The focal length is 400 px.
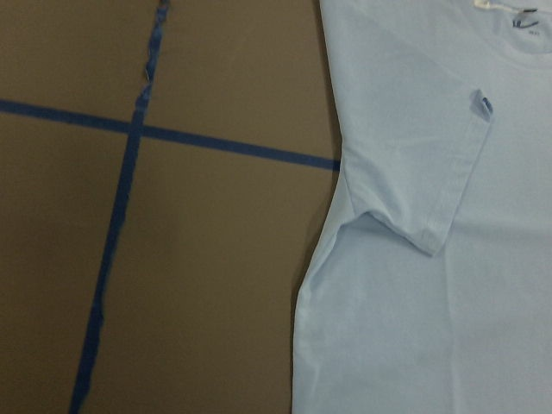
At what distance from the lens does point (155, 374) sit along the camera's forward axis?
281 mm

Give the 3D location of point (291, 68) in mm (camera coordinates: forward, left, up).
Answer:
(358, -14, 126)

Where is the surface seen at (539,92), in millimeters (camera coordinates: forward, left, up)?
(424, -279, 124)

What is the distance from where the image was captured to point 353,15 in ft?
1.264

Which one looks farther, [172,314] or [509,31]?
[509,31]

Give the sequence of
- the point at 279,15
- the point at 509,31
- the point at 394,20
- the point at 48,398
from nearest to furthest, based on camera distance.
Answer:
1. the point at 48,398
2. the point at 279,15
3. the point at 394,20
4. the point at 509,31

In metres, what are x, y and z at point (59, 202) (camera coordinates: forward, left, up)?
(0.288, 0.156, 0.005)

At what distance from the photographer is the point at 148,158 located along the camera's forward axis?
12.22 inches

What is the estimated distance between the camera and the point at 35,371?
10.40 inches

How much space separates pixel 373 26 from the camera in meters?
0.389

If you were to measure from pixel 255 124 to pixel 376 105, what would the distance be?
11.6 centimetres

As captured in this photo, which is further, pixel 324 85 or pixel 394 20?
pixel 394 20

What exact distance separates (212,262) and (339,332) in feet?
0.376

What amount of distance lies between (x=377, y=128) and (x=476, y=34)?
17.1 centimetres

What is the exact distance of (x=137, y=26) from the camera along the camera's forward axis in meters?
0.331

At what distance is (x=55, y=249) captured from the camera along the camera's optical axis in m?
0.282

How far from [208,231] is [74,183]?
0.103 m

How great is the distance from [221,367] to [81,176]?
0.174 m

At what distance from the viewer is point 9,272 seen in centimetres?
27.2

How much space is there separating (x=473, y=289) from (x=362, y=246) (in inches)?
4.41

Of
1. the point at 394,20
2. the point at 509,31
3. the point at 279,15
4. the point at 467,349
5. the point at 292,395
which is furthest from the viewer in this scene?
the point at 509,31

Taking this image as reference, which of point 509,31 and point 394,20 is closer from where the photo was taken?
point 394,20

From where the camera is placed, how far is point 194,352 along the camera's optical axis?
291mm
